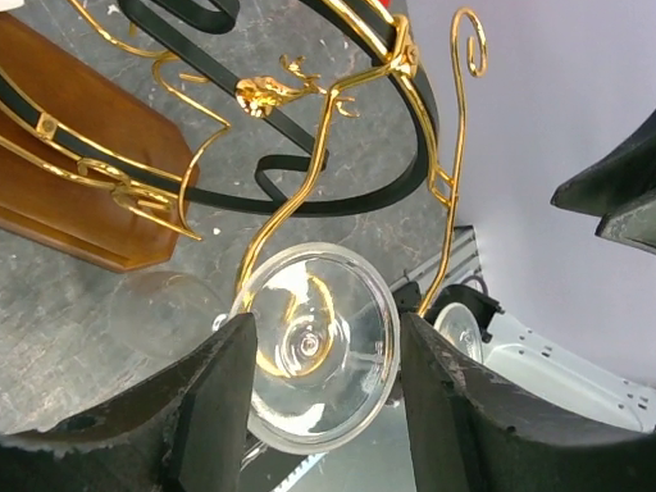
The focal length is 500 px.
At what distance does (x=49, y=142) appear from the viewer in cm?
33.4

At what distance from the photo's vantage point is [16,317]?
341 millimetres

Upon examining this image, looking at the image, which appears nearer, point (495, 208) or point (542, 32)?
point (542, 32)

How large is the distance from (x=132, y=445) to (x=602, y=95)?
2.596 ft

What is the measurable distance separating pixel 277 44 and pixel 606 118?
476mm

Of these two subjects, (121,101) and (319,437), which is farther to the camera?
(121,101)

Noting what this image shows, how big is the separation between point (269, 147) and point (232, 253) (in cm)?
12.3

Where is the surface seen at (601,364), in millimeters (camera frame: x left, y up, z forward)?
(-458, -198, 823)

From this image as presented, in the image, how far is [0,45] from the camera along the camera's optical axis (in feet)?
1.086

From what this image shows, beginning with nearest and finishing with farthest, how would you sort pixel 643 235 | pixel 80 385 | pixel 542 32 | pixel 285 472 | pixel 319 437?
1. pixel 319 437
2. pixel 643 235
3. pixel 80 385
4. pixel 285 472
5. pixel 542 32

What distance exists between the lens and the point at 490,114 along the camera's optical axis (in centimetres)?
80.1

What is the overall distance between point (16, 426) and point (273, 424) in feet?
0.895

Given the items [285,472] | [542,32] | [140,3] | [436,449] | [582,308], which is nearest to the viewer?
[436,449]

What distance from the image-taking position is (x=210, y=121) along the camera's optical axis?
1.563 feet

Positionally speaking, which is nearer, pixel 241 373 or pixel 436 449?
pixel 436 449

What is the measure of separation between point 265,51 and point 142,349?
32.9 centimetres

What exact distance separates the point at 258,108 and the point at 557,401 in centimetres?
44.9

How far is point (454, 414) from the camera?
0.260 ft

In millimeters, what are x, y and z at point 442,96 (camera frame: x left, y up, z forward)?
(-190, 248, 833)

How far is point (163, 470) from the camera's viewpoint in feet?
0.222

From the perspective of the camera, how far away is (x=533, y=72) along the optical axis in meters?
0.741

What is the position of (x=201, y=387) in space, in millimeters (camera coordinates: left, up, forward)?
(23, -26, 90)

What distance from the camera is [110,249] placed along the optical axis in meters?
0.378
